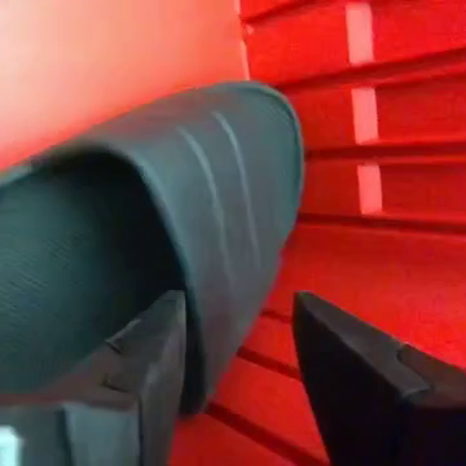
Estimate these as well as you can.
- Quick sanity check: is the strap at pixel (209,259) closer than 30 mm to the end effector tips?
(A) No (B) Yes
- B
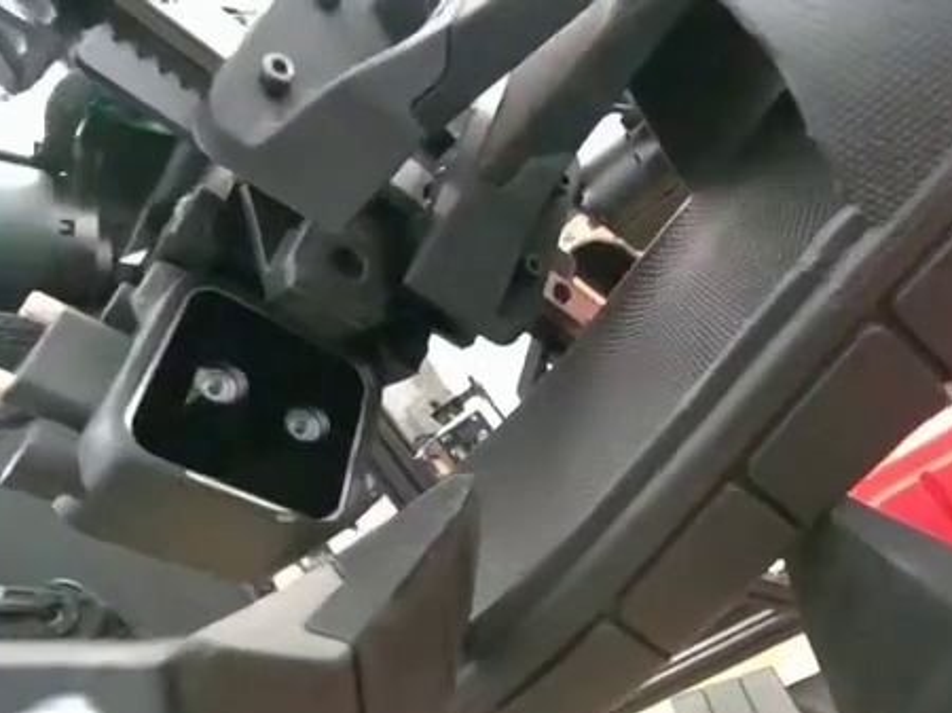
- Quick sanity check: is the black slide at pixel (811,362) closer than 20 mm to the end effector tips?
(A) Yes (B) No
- B
